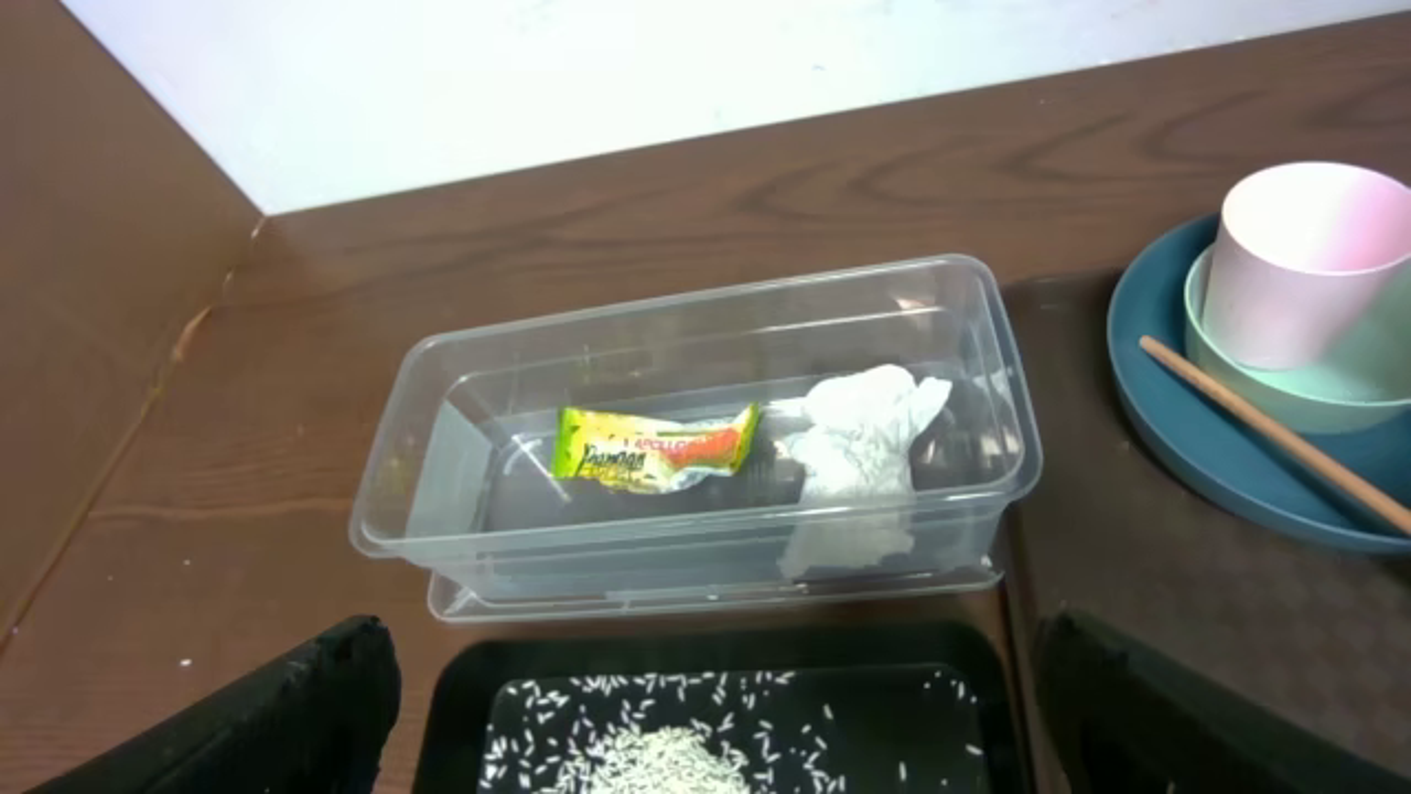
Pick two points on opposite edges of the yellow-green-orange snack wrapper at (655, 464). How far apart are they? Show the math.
Real size: about 4.5 cm
Edge pixels: (654, 420), (656, 492)
Size in the image = sqrt((656 - 654)^2 + (492 - 420)^2) = 72 px
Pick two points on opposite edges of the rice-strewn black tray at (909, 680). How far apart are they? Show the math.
Real size: about 28.1 cm
Edge pixels: (433, 709), (1008, 709)
Size in the image = 1008 - 433 = 575 px
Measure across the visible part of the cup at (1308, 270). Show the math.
Real size: about 9.7 cm
Edge pixels: (1293, 367), (1326, 164)
Size in the image = sqrt((1326 - 1293)^2 + (367 - 164)^2) = 206 px
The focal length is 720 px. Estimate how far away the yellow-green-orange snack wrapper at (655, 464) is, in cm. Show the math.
Distance = focal length * real size / size in the image = 720 * 4.5 / 72 = 45.0 cm
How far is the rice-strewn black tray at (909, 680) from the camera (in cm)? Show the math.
Distance = focal length * real size / size in the image = 720 * 28.1 / 575 = 35.2 cm
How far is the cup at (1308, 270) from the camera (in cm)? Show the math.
Distance = focal length * real size / size in the image = 720 * 9.7 / 206 = 33.9 cm
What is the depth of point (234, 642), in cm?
45.1
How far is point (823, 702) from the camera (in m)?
0.344
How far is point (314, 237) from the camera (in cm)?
70.1
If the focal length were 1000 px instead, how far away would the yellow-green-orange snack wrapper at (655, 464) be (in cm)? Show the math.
Distance = focal length * real size / size in the image = 1000 * 4.5 / 72 = 62.5 cm
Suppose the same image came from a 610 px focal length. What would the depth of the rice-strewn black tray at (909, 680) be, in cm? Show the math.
Distance = focal length * real size / size in the image = 610 * 28.1 / 575 = 29.8 cm
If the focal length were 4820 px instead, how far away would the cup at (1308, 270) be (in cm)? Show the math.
Distance = focal length * real size / size in the image = 4820 * 9.7 / 206 = 227.0 cm
